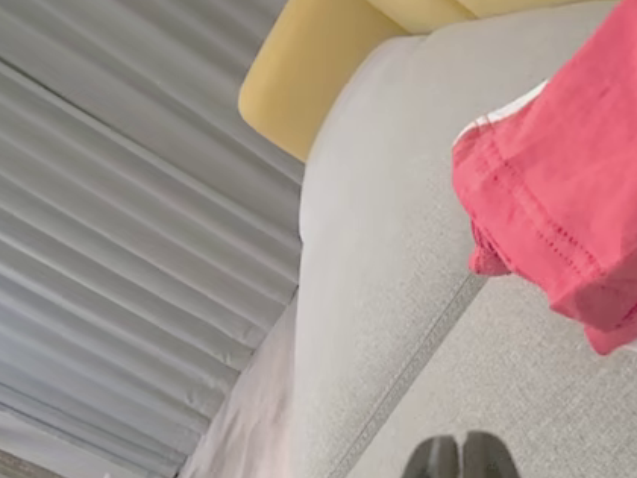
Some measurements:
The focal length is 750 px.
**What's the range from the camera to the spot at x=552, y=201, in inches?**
Roughly 8.4 in

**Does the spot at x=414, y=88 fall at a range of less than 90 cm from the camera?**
Nope

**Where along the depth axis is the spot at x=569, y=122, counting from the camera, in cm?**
Roughly 23.0 cm

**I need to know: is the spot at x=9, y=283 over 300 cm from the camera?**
Yep

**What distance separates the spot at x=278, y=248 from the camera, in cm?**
Roughly 388.4 cm

